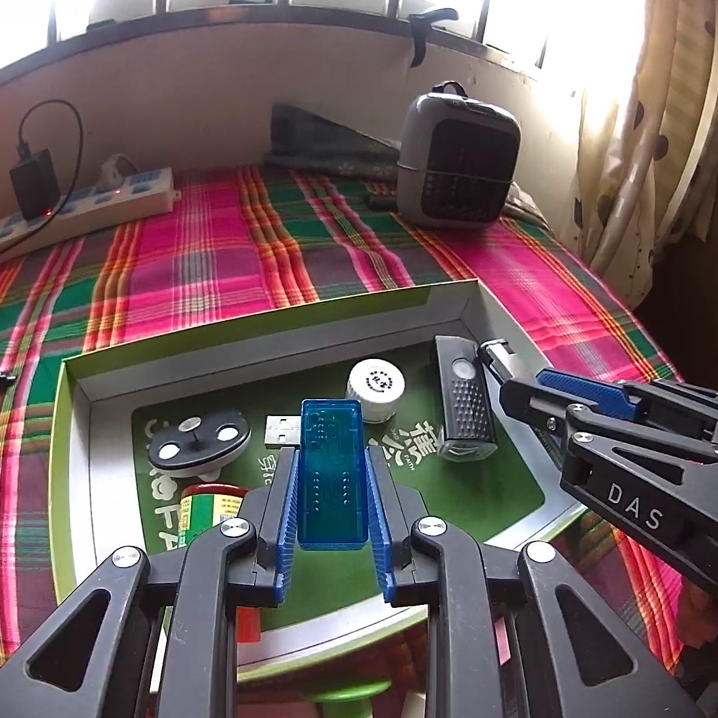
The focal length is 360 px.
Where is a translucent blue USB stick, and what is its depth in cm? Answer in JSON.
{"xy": [331, 493], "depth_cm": 10.9}
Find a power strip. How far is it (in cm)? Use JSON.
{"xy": [95, 214], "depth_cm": 27.3}
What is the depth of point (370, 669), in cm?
10.2
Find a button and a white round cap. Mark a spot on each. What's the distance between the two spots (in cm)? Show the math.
Button: at (465, 369), depth ≈ 17.3 cm
White round cap: at (376, 383), depth ≈ 16.7 cm
Offset in the image plane ≈ 4.8 cm
Depth offset = 17.3 - 16.7 = 0.6 cm
Total distance = sqrt(offset in the image plane^2 + depth offset^2) = sqrt(4.8^2 + 0.6^2) = 4.8 cm
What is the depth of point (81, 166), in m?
0.31
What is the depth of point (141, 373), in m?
0.16
